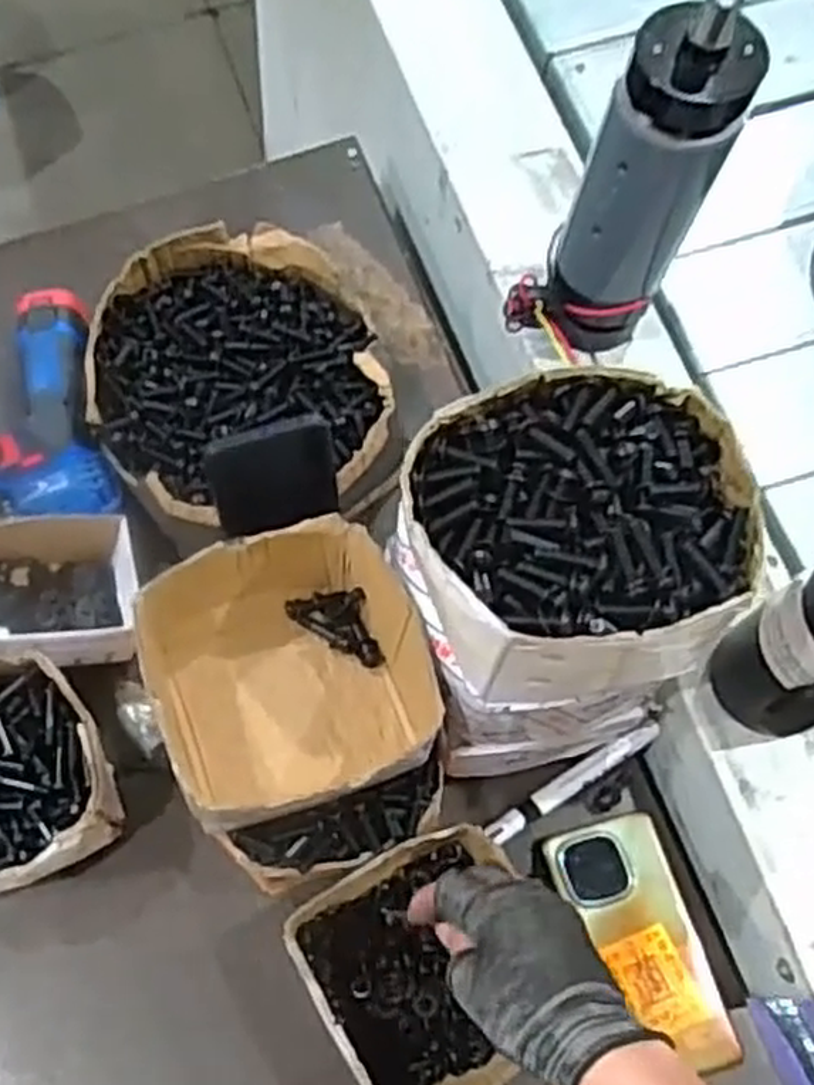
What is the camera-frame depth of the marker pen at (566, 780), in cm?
67.2
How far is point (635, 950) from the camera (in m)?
0.632
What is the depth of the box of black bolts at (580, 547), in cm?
55.0
